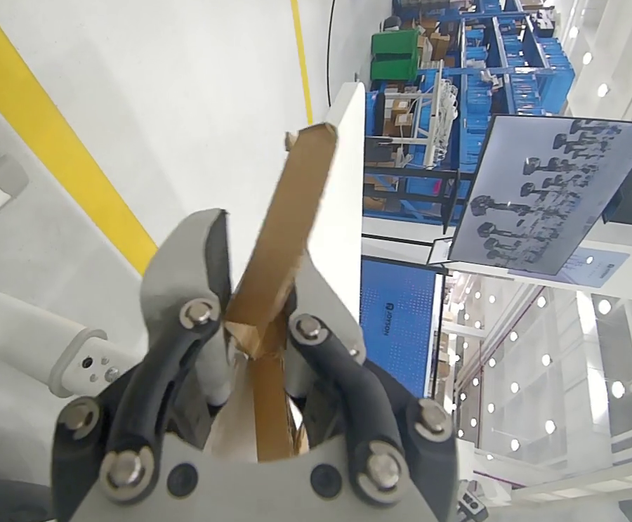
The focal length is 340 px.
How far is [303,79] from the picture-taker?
6.202 ft

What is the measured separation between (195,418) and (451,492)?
5.6 centimetres

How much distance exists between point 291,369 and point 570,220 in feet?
9.654

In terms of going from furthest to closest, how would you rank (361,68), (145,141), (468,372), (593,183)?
(468,372)
(361,68)
(593,183)
(145,141)

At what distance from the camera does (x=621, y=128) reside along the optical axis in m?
1.941

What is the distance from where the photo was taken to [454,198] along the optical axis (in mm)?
2651

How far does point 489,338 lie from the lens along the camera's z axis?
652.0 centimetres

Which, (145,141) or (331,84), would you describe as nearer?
(145,141)

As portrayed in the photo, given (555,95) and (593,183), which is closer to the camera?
(593,183)

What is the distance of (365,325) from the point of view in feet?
12.967

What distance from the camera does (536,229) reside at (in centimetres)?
256.9

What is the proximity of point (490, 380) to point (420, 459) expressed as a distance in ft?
24.992

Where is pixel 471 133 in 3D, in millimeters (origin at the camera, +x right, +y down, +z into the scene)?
(1437, -1186, 3280)

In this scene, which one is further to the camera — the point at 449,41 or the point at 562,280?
the point at 449,41

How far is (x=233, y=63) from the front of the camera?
1164 mm

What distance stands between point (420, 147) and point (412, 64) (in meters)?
1.632

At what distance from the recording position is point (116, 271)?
79.8 centimetres

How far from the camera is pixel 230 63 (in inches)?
45.14

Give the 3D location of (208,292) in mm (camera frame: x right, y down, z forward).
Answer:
(-31, 9, 96)

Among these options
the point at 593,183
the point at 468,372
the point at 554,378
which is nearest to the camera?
the point at 593,183

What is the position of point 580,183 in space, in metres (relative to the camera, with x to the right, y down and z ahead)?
(1.621, -0.480, 2.240)

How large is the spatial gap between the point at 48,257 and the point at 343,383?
0.772m

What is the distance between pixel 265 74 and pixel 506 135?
1.492 metres
